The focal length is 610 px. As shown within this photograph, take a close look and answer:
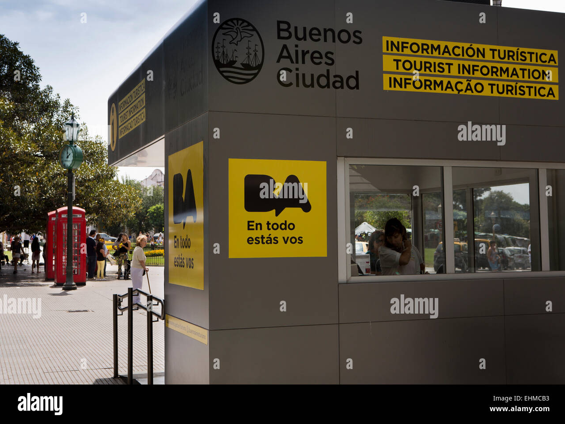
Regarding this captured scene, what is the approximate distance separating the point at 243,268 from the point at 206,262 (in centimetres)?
33

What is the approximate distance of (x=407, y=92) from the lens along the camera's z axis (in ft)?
20.0

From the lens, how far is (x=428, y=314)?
19.8 ft

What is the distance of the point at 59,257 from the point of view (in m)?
22.6

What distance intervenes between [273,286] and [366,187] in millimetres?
1629

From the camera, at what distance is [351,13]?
587 centimetres

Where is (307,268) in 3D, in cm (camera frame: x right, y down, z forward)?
(23, 53, 560)

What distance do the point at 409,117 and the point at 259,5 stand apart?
1841 mm

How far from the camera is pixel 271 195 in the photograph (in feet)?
18.2

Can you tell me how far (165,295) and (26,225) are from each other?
2061 cm

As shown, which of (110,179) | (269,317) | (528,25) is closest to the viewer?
(269,317)

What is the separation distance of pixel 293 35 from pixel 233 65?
67 centimetres

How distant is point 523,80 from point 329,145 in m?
2.43

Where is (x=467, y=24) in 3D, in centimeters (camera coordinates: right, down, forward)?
(193, -196, 634)

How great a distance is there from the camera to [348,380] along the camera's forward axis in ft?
18.8

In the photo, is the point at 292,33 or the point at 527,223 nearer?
the point at 292,33

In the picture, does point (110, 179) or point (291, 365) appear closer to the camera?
point (291, 365)

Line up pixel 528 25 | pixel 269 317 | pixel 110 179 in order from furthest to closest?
pixel 110 179
pixel 528 25
pixel 269 317

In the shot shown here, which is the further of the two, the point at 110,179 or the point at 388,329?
the point at 110,179

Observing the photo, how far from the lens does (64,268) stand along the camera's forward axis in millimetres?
23078

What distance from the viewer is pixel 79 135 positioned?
29.9 metres

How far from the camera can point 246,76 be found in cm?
547

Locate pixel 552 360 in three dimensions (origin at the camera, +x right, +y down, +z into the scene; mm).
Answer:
(2902, 1591, 6495)
